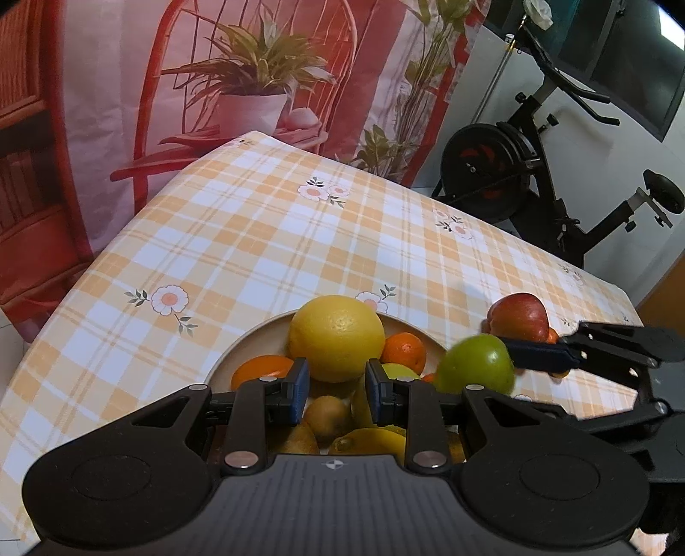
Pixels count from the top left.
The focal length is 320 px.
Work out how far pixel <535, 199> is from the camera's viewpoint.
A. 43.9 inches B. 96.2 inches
A
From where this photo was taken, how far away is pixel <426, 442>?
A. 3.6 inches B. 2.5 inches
B
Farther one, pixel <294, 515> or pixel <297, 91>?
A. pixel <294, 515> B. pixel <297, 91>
B
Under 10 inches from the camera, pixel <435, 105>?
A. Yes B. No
B
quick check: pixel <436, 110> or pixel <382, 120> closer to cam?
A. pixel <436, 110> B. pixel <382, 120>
B
